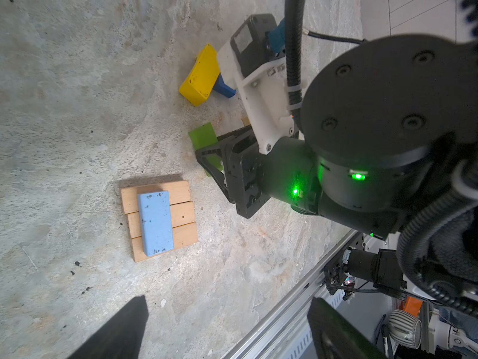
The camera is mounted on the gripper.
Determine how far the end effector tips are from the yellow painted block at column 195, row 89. 21.6 centimetres
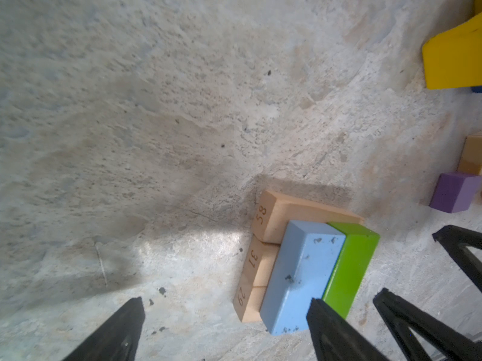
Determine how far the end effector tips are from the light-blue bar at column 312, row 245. 5.2 centimetres
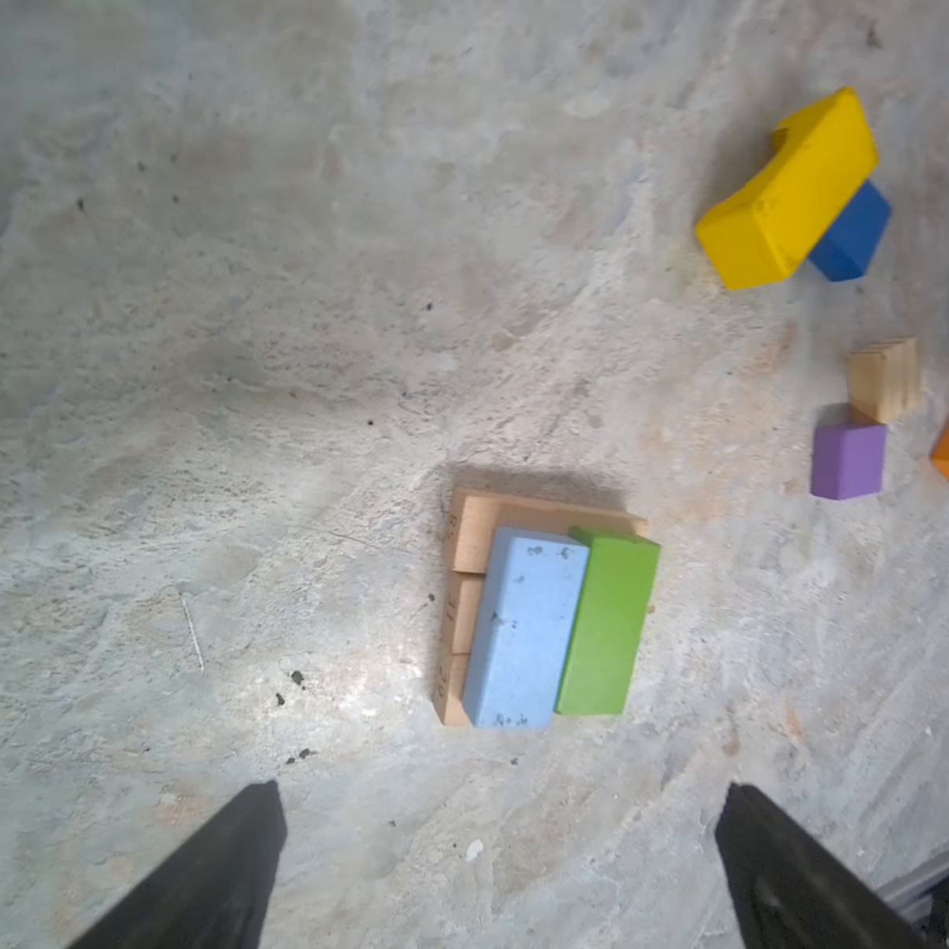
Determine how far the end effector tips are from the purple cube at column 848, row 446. 22.5 centimetres
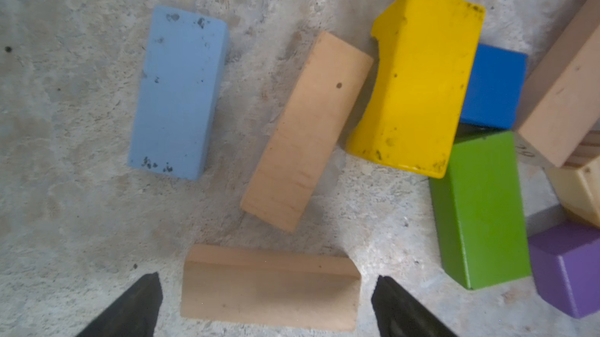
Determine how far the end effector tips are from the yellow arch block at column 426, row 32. 10.3 centimetres
